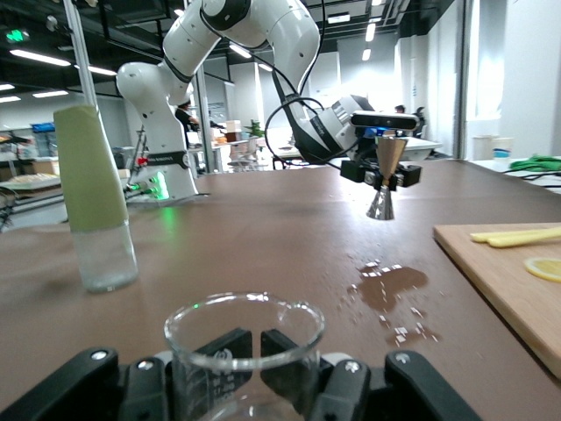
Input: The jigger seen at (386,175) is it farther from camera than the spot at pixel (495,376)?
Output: yep
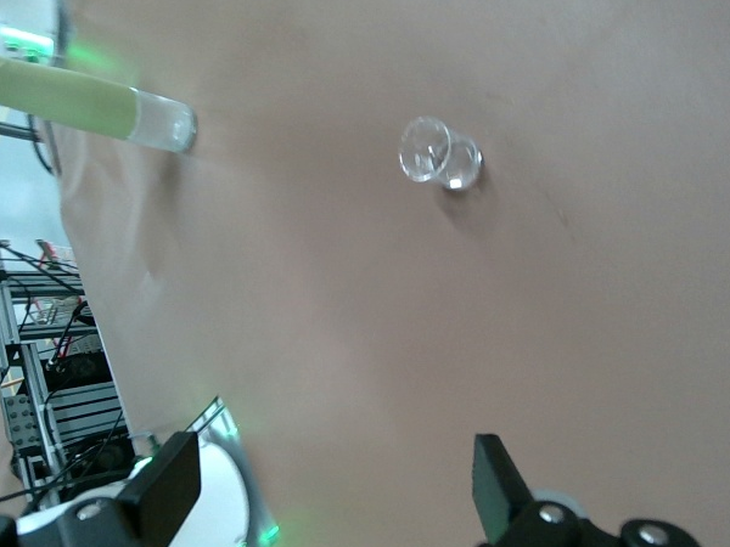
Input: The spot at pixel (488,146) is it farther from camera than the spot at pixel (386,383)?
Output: nope
